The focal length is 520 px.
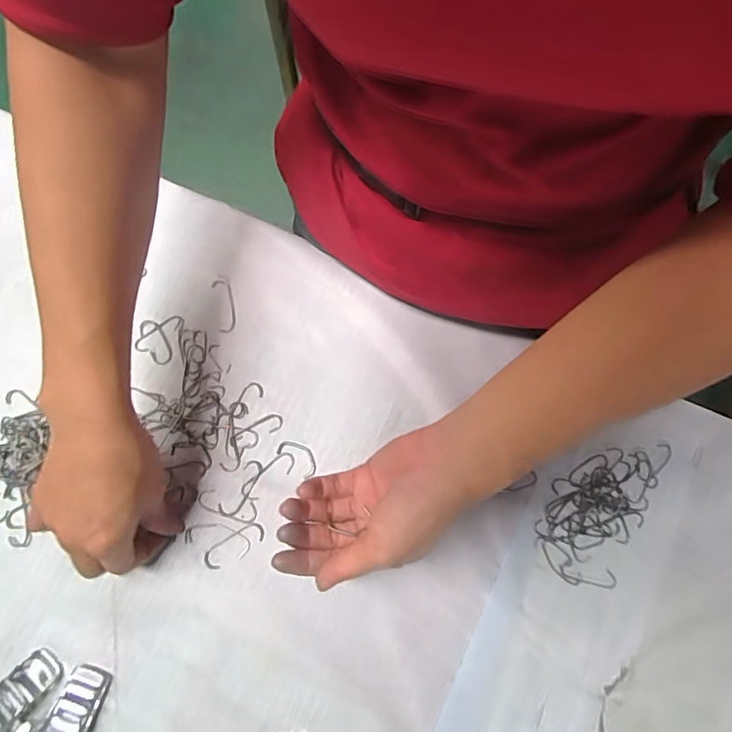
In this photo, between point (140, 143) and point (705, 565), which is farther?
point (705, 565)

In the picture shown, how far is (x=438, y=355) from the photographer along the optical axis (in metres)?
0.411

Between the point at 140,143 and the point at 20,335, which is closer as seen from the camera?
the point at 140,143

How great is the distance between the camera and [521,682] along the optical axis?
353mm

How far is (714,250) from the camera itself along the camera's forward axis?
0.242 metres

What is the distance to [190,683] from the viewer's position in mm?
355

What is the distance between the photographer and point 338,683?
0.355 metres

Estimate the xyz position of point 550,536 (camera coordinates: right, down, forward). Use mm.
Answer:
(131, 121, 374)

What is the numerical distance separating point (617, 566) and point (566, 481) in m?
0.065

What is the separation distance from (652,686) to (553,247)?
0.297 meters

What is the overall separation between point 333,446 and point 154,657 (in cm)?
18.5

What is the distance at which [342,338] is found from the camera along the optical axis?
413 mm

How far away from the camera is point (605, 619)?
0.361m

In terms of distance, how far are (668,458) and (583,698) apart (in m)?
0.174

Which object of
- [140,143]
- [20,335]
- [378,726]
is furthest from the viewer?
[20,335]

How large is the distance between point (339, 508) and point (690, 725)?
269 millimetres

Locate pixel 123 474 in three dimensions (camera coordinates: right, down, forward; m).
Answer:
(-0.141, 0.063, 0.307)

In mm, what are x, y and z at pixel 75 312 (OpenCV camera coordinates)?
(-159, -29, 286)

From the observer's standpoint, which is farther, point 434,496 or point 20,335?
point 20,335

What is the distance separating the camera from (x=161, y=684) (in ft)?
1.166

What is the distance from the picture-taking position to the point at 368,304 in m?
0.419

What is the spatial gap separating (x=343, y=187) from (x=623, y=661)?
14.43 inches

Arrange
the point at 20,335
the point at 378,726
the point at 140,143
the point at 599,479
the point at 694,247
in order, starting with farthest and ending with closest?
1. the point at 20,335
2. the point at 599,479
3. the point at 378,726
4. the point at 140,143
5. the point at 694,247
